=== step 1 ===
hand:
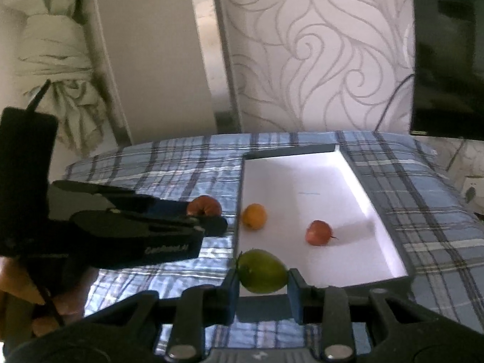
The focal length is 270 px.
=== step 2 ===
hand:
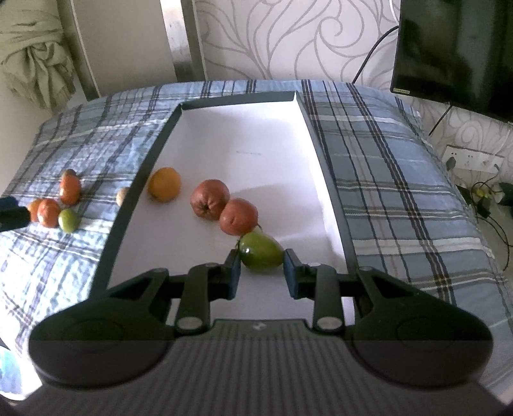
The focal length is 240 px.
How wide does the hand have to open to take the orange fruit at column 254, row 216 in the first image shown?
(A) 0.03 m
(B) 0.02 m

(A)

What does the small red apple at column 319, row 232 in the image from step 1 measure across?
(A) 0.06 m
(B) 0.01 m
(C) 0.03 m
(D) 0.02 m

(C)

